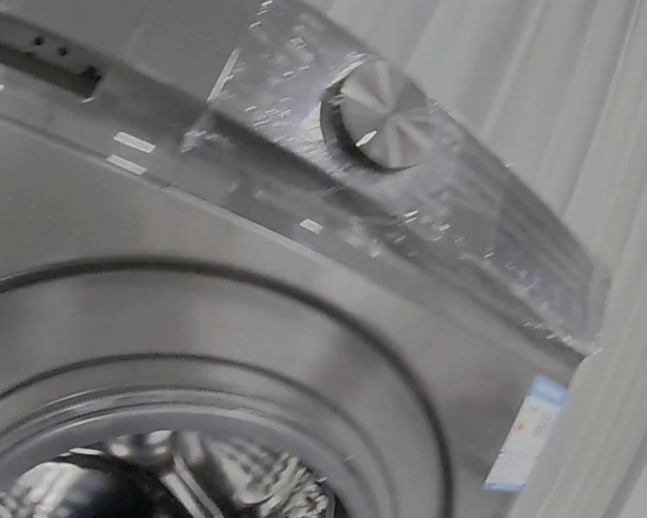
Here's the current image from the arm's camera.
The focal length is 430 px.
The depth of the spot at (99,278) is 19.3 centimetres.
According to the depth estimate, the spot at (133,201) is 19.0 centimetres from the camera.
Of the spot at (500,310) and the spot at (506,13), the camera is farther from the spot at (506,13).
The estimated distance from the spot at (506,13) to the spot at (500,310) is 99.1 centimetres.
